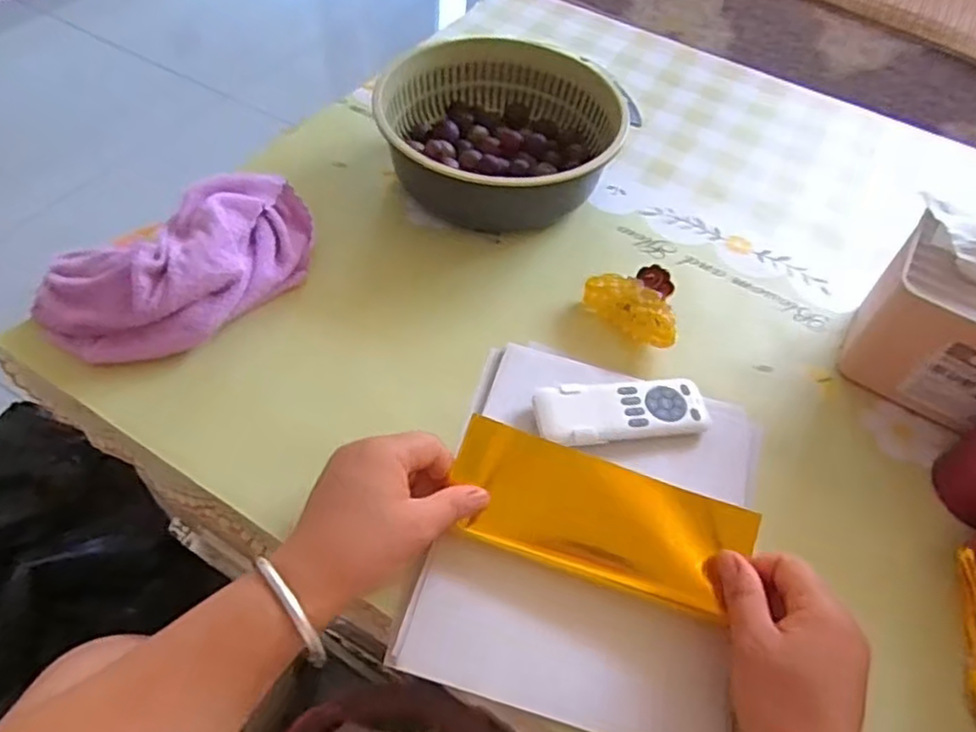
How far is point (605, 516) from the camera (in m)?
0.406
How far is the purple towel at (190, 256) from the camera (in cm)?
51.2
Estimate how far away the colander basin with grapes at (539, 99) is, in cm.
64.4
